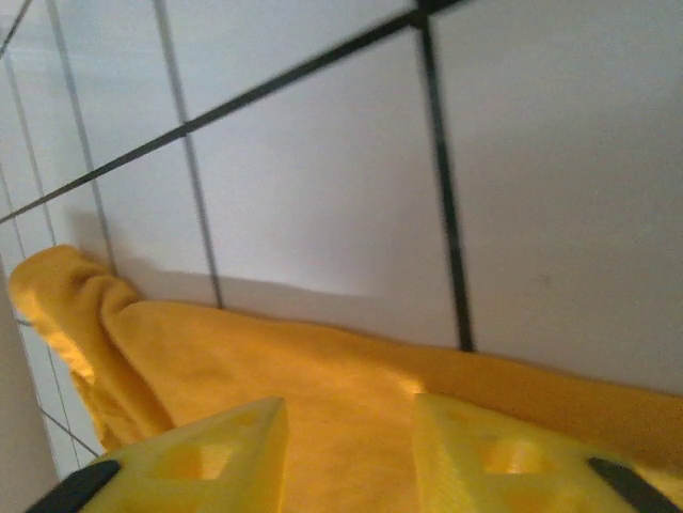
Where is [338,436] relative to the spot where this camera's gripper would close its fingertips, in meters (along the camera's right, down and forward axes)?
(-0.003, 0.014, 0.024)

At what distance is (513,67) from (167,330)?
0.143 metres

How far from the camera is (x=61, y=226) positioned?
0.272 metres

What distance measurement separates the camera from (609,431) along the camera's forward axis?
75 millimetres

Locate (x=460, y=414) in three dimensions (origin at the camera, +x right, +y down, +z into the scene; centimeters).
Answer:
(2.2, 2.9, 7.9)

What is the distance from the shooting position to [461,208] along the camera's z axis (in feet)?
0.291

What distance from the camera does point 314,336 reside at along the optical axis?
0.392 ft

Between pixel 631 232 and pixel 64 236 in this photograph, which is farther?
pixel 64 236

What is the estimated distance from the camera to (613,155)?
0.069 metres

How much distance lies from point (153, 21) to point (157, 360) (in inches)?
4.96

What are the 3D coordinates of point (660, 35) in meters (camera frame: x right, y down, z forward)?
(0.048, -0.034, 0.062)

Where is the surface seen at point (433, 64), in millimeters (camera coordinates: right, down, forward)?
(19, -40, 86)

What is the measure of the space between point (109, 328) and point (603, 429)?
18.5cm

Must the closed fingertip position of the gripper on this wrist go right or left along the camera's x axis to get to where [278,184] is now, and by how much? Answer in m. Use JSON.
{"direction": "left", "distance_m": 0.021}

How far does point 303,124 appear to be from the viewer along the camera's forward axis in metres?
0.113

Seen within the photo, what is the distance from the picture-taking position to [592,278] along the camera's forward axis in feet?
0.246

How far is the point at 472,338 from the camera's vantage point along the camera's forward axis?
93mm

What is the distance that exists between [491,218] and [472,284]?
1.5 cm

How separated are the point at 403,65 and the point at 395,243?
39mm

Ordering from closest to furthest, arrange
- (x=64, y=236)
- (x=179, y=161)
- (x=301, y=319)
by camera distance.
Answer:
(x=301, y=319), (x=179, y=161), (x=64, y=236)

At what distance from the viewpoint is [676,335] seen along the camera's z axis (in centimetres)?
6.8

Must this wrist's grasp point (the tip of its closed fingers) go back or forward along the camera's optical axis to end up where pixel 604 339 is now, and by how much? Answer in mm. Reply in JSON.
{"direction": "back", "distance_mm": 17}

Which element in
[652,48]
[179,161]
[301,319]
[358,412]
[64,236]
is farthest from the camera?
[64,236]

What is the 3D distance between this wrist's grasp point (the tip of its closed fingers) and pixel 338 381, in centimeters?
1.8

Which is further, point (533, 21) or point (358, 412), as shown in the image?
point (358, 412)

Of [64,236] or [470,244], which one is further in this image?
[64,236]

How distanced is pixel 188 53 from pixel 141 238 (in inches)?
3.55
